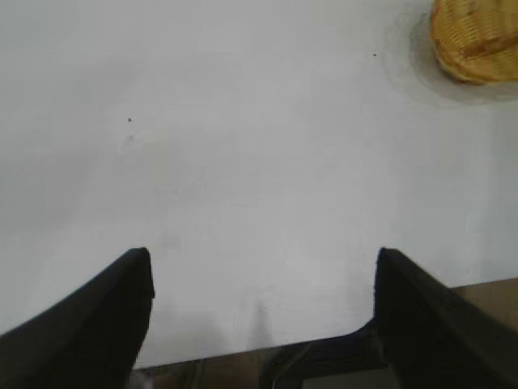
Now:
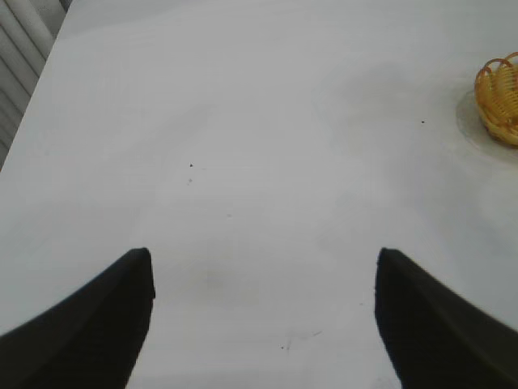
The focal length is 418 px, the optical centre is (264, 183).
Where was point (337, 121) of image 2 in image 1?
[284, 59]
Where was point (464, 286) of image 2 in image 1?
[405, 236]
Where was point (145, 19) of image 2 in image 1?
out of view
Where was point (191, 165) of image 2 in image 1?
[129, 120]
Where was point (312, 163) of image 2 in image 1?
[259, 112]
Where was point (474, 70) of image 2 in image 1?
out of view
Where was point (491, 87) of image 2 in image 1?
[448, 12]
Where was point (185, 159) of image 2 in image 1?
[121, 115]
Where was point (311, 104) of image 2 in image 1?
[255, 37]
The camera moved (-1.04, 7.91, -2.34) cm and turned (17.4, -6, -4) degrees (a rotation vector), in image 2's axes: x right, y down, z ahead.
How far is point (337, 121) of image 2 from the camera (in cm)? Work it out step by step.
Same point in image 1: (284, 59)
Lens distortion: small
Without the rotation = (284, 59) rotated by (-17.4, 6, 4) degrees = (331, 192)
Disparity in y = 192 - 121 = 71 px
Pixels from centre = 192 - 183 = 9 px
Depth = (focal length * move down - pixels from centre * move ahead) / disparity = (418 * 7.91 - 9 * (-2.34)) / 71 = (3306.38 - (-21.06)) / 71 = 3327.44 / 71 = 46.9 cm
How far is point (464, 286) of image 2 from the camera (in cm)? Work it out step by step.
Same point in image 1: (405, 236)
Lens distortion: small
Without the rotation = (405, 236) rotated by (-17.4, 6, 4) degrees = (463, 394)
Disparity in y = 394 - 286 = 108 px
Pixels from centre = 394 - 183 = 211 px
Depth = (focal length * move down - pixels from centre * move ahead) / disparity = (418 * 7.91 - 211 * (-2.34)) / 108 = (3306.38 - (-493.74)) / 108 = 3800.12 / 108 = 35.2 cm
